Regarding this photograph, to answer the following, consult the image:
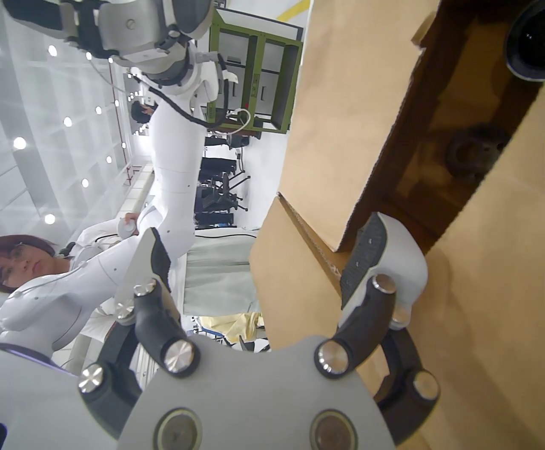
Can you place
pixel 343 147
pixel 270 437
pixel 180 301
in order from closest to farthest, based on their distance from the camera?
pixel 270 437, pixel 343 147, pixel 180 301

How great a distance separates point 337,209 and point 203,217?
3.593 m

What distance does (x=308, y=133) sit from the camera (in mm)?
194

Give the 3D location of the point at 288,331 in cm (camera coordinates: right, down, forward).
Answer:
(2.7, 12.4, 21.6)

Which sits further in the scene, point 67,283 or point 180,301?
point 180,301

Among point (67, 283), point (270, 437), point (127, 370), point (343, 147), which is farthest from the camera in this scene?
point (67, 283)

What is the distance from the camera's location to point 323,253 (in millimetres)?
186

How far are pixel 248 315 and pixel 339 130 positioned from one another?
4.169 ft

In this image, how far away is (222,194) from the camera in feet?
10.903

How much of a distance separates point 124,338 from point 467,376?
0.454ft

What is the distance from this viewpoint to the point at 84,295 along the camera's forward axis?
0.396 meters

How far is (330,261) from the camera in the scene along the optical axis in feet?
0.574

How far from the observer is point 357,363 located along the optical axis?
0.058 meters

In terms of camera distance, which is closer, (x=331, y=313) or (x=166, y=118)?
(x=331, y=313)

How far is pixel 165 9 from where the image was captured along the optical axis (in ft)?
0.474

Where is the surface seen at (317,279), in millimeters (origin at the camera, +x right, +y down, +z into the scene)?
(49, 57, 182)

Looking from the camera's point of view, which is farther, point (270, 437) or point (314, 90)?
point (314, 90)

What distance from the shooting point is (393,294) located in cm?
7.1

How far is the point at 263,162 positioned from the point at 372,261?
8.853ft

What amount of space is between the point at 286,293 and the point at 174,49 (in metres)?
0.282

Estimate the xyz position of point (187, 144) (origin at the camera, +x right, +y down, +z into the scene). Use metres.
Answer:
(-0.127, -0.120, 0.341)

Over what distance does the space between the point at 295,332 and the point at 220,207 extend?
3.314 meters

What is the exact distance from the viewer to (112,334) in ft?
0.233
